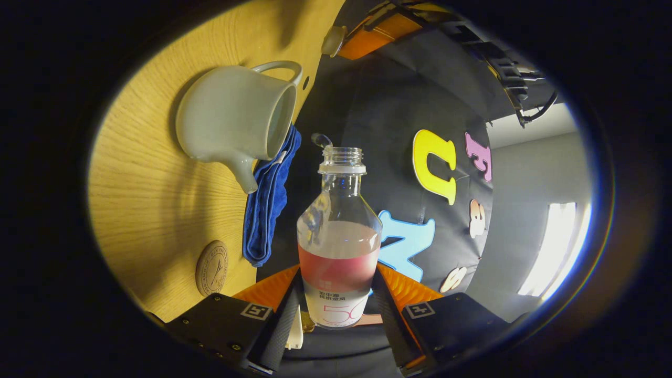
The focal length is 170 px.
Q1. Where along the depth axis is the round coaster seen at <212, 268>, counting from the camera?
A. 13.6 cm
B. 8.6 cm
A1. A.

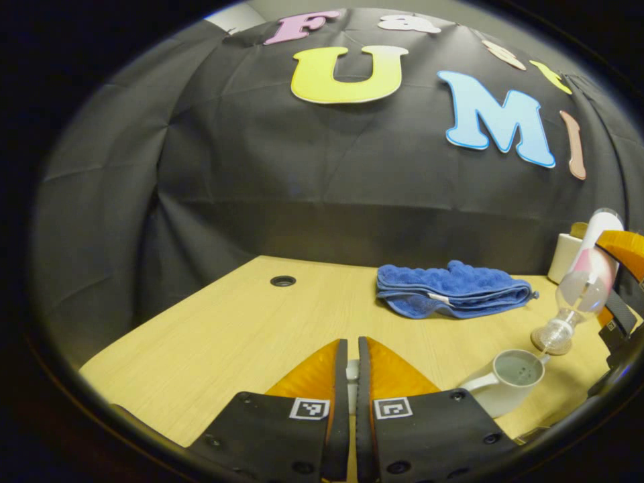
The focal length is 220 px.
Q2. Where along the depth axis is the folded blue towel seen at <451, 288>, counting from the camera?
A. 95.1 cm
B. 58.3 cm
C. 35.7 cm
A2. C.

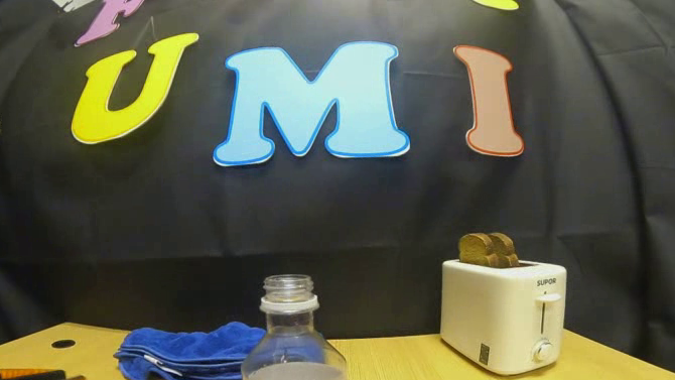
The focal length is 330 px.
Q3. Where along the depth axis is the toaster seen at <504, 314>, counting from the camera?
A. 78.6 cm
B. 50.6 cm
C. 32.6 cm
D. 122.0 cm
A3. C.

